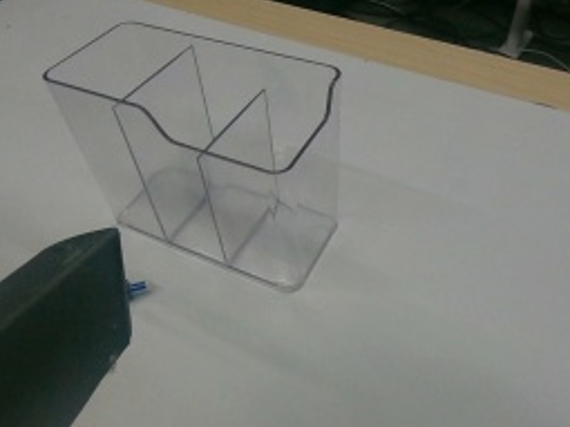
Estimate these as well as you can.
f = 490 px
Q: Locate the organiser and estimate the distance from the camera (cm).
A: <213, 157>, 20.7 centimeters
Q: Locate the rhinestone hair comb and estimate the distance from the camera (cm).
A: not in this picture
